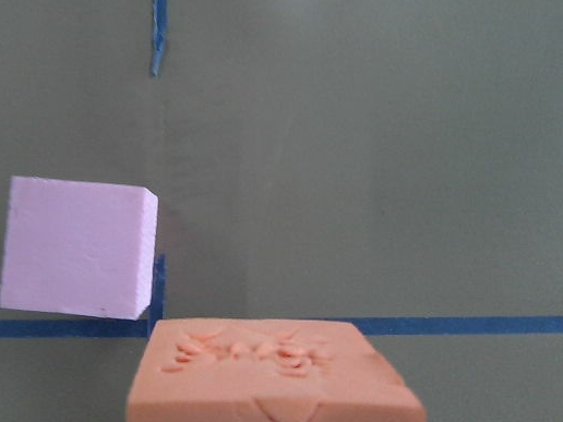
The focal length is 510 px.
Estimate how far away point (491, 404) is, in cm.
29.0
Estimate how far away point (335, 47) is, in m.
0.308
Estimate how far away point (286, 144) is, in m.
0.301
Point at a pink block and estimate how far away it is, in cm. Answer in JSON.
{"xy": [81, 237], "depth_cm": 23.2}
